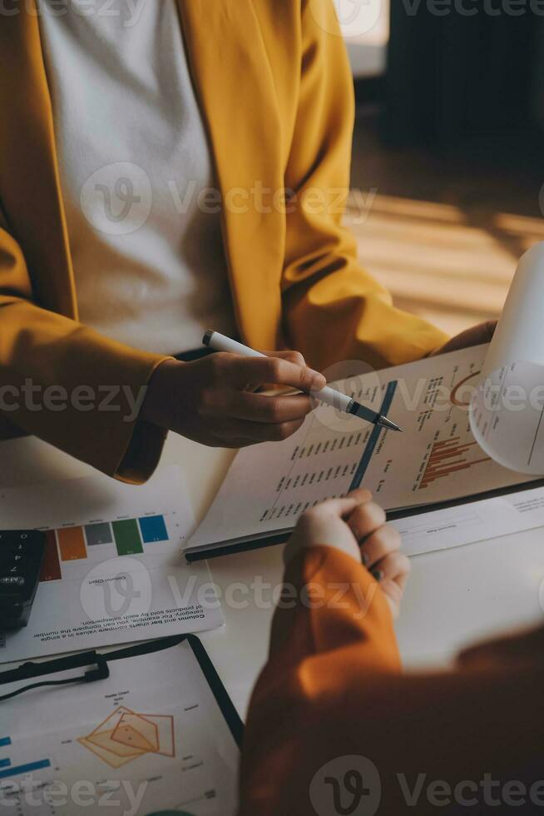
From where this photo was taken, how far away is the white pen located at (320, 395), in cm? Digits only. 80.4
Before I do anything, I need to know how wide the white pen located at (320, 395) is. Report lengths in cm. Digits only. 1.0
How long does the white pen located at (320, 395) measure from end to end, in cm? Digits only. 13.5
